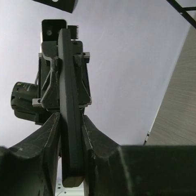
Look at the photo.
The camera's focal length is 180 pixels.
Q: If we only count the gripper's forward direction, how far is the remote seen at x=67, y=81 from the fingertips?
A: 1.8 centimetres
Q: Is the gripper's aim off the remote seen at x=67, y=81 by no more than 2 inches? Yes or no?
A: Yes
